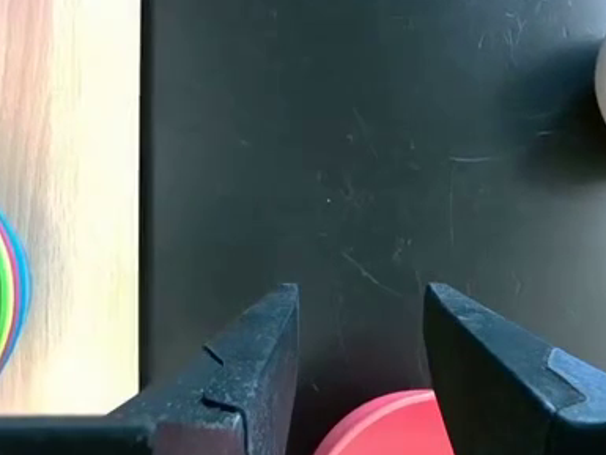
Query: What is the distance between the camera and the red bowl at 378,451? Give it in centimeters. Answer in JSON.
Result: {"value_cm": 29.7}
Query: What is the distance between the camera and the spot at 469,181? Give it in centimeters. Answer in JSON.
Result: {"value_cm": 34.8}
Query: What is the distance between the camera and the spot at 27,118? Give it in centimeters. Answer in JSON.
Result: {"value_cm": 25.5}
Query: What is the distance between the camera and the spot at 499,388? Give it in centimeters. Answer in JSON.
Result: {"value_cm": 7.2}
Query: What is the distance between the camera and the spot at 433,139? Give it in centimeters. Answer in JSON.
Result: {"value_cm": 34.5}
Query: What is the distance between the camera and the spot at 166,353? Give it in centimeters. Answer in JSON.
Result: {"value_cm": 29.9}
